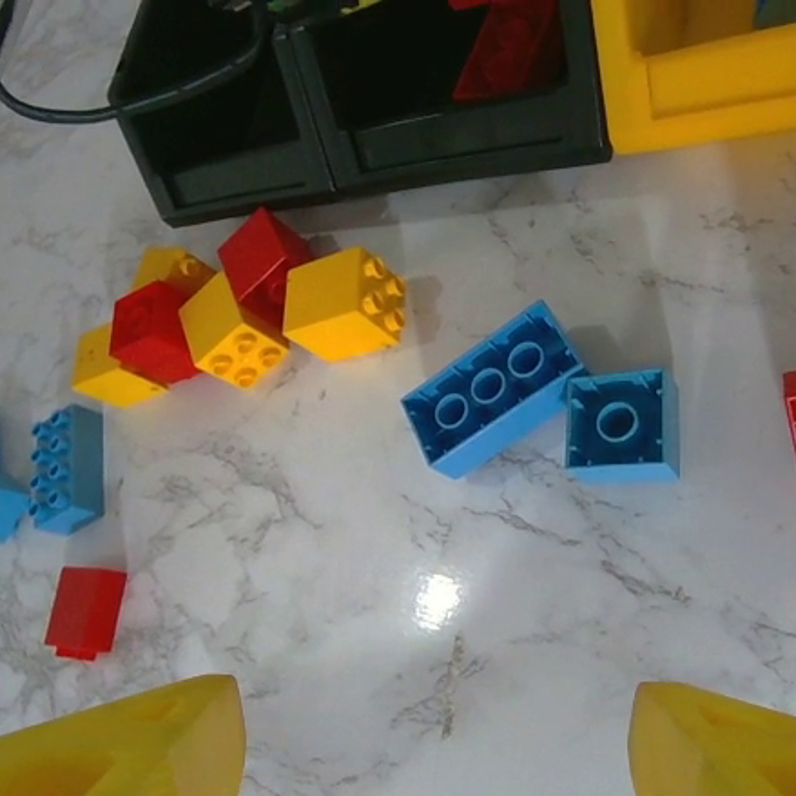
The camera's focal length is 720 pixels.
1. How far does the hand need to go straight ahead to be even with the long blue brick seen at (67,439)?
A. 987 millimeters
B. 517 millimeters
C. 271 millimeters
C. 271 millimeters
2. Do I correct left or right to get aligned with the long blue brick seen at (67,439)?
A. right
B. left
B. left
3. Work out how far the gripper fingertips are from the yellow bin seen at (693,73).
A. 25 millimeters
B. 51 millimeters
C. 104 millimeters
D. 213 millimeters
D. 213 millimeters
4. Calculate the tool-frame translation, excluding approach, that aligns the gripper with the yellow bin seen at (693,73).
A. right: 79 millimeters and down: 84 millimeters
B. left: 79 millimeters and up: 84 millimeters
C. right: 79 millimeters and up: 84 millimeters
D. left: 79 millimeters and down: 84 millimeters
C. right: 79 millimeters and up: 84 millimeters
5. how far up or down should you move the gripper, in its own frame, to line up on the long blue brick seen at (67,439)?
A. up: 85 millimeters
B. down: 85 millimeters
B. down: 85 millimeters
